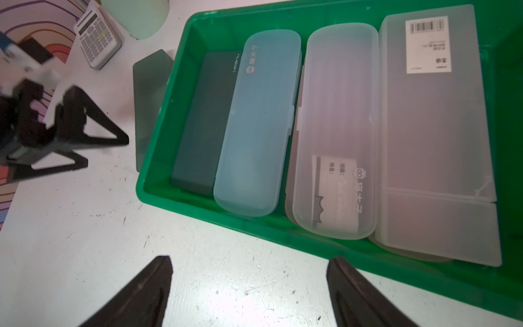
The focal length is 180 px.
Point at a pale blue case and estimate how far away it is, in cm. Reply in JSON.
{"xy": [258, 128], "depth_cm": 22.1}
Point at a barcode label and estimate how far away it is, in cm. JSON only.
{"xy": [429, 25], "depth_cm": 18.2}
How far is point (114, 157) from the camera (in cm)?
32.7
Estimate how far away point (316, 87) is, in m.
0.208
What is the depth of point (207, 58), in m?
0.282
